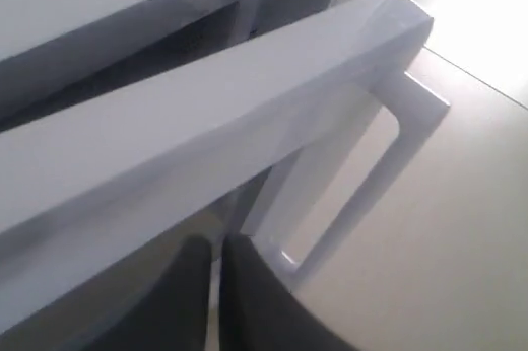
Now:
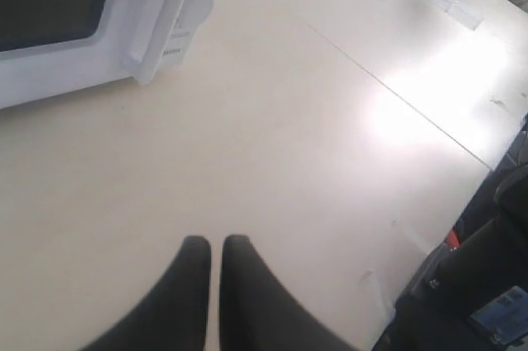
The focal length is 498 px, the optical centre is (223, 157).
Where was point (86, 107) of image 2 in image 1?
hidden
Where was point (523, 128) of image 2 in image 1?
out of view
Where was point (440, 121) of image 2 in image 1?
out of view
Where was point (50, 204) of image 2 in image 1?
out of view
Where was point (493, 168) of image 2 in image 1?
out of view
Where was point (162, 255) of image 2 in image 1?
out of view
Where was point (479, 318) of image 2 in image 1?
out of view
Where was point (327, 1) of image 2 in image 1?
out of view
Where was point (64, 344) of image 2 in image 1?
out of view
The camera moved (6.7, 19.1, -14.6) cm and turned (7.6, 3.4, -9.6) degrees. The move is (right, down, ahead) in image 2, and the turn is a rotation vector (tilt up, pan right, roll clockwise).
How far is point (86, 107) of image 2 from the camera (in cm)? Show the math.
Match in image 1: hidden, so can't triangulate
Estimated depth ≈ 53.7 cm
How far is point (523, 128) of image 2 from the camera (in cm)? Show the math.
Match in image 1: out of view, so can't triangulate
Estimated depth ≈ 98.2 cm
